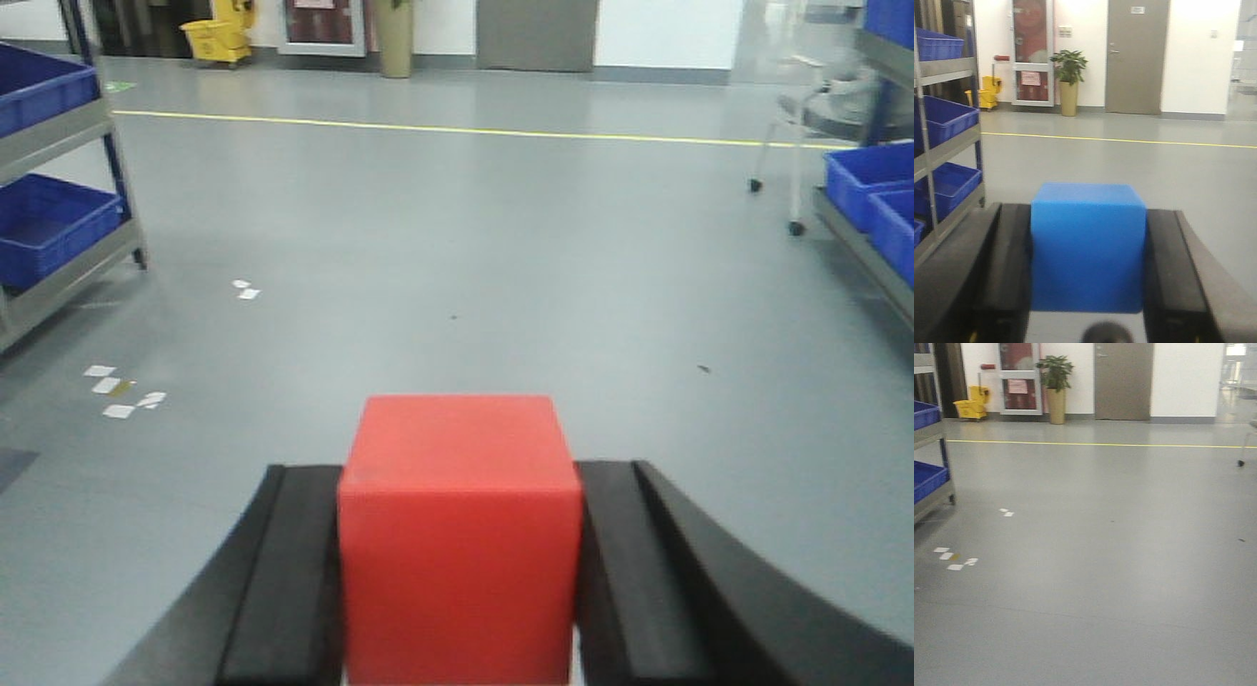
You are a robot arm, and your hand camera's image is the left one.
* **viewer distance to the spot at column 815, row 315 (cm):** 208
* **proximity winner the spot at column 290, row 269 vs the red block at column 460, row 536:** red block at column 460, row 536
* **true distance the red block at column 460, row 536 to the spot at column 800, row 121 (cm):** 282
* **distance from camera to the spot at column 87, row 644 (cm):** 120
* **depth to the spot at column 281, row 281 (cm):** 232
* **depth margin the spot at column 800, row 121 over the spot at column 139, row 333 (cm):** 48
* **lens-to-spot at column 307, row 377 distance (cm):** 185
